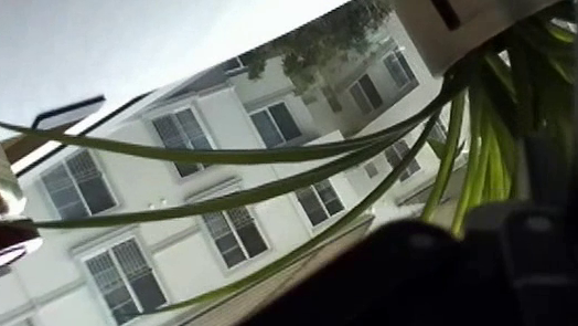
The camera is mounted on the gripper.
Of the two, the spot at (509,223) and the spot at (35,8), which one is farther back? the spot at (35,8)
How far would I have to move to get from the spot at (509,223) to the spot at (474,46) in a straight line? 0.304 m
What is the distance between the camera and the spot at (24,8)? 0.432 m
